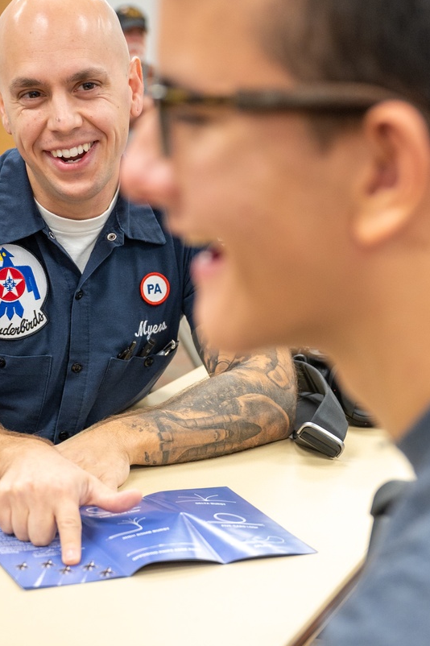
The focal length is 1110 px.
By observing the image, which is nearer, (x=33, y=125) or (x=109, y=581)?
(x=109, y=581)

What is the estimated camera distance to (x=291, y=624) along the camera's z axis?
43.8 inches

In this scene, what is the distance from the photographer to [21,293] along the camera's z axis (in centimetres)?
180

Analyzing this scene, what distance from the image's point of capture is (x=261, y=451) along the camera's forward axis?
1660 millimetres

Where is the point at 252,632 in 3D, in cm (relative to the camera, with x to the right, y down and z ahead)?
(4, 31, 109)

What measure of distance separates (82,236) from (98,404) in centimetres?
29

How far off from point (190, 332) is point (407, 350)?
1.69m

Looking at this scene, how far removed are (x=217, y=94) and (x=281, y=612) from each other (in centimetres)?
67

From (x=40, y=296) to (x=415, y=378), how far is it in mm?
1265

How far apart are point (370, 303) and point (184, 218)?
0.12 m

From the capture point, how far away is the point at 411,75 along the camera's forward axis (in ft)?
1.94

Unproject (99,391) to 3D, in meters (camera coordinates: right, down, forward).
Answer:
(-0.20, 0.12, 1.89)

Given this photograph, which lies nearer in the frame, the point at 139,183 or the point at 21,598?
the point at 139,183

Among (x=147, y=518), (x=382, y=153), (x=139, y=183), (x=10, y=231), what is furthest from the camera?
(x=10, y=231)

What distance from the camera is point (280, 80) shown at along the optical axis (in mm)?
608

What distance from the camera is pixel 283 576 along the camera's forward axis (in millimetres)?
1218

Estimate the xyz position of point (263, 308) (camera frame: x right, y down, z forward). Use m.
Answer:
(0.03, -0.01, 0.65)

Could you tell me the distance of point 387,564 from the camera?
53 centimetres

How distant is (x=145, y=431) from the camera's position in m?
1.57

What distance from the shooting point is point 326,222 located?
1.99ft

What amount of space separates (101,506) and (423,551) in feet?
2.85

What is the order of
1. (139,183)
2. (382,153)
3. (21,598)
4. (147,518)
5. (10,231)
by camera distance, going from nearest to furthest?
(382,153), (139,183), (21,598), (147,518), (10,231)

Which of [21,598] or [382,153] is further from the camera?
[21,598]
